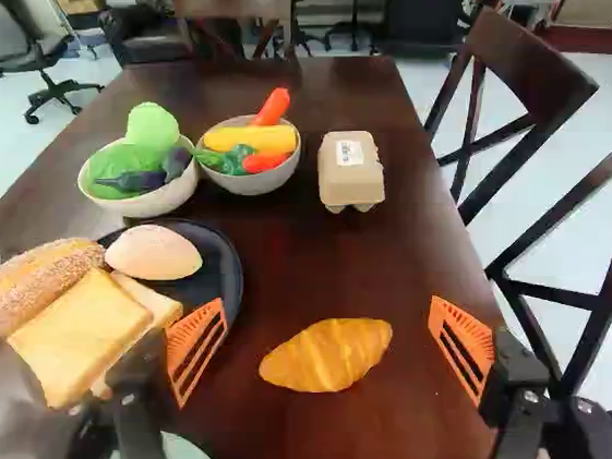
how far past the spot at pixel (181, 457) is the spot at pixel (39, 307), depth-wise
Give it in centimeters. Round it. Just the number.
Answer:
7
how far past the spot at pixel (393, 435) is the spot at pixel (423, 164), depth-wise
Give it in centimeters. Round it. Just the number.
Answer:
25
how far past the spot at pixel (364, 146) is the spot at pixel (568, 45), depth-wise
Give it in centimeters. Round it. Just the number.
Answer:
227
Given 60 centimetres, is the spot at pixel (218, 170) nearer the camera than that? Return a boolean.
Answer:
True
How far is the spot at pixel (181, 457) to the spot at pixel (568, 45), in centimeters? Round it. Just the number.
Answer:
445
